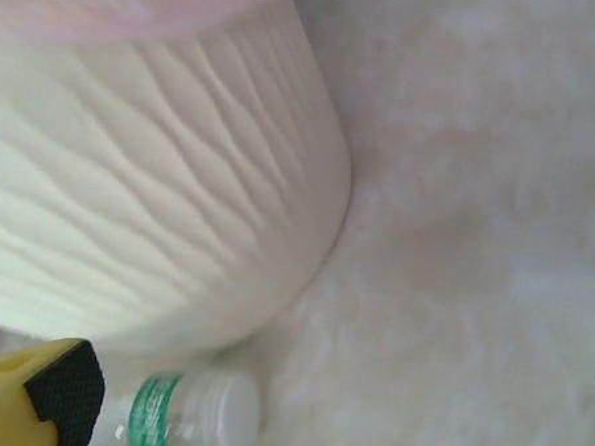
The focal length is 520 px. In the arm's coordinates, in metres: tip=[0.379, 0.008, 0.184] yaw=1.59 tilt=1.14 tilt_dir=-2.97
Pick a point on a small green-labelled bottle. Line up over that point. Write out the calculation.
Small green-labelled bottle: at (180, 421)
Going straight down, the gripper lands: below the image
Gap right in the image ≈ -0.119 m
Gap up in the image ≈ 0.022 m
Image right, in the arm's axes = (cos(yaw), sin(yaw)) = (cos(1.59), sin(1.59)) = (-0.019, 1.000)
Image up, in the arm's axes = (-sin(yaw), cos(yaw)) = (-1.000, -0.019)
Move = gap right · image right + gap up · image up = -0.119 · (-0.019, 1.000) + 0.022 · (-1.000, -0.019) = (-0.020, -0.119) m
Goal = tip + move = (0.379, 0.008) + (-0.020, -0.119) = (0.359, -0.111) m
Length of the move = √((-0.020)² + (-0.119)²) = 0.121 m
Lined up to begin with (within 0.02 m)? 0.121 ≥ 0.02, so no
